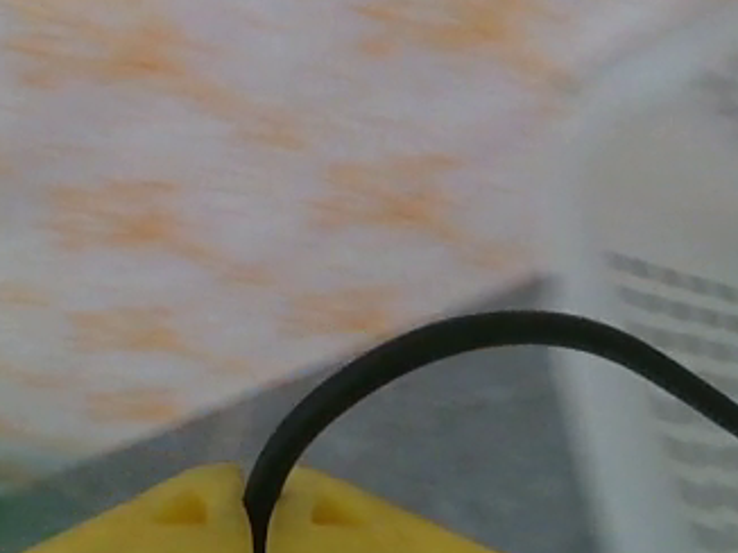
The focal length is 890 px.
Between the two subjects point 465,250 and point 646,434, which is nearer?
point 646,434

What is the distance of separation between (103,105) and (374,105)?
80 mm

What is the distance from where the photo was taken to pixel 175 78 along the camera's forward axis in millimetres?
240

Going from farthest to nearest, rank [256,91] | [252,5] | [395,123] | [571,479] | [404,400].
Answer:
[404,400], [571,479], [395,123], [256,91], [252,5]

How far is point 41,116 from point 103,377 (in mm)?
208

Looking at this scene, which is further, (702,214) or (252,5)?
(702,214)

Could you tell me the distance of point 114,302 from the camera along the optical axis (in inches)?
14.05

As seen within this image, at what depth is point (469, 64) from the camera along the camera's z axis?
0.254 metres

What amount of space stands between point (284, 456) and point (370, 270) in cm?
27.4

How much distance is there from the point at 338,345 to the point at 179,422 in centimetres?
12.1

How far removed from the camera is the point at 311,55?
0.240m

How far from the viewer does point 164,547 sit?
7.4 cm

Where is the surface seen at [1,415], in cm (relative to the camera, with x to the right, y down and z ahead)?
(-19.5, 7.4, 45.8)

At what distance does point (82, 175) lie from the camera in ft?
0.905

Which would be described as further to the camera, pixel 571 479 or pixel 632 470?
pixel 571 479

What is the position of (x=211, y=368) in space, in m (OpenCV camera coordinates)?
(-0.077, 0.044, 0.431)

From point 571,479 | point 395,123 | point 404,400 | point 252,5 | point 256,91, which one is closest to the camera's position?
point 252,5

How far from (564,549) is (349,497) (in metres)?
0.277

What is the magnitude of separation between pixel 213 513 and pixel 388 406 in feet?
1.076

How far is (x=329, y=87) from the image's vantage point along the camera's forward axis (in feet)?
0.832

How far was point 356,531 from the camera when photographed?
7.9cm

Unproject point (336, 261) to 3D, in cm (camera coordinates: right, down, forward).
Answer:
(-1.4, -0.6, 35.1)

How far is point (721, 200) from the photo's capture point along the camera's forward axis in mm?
281
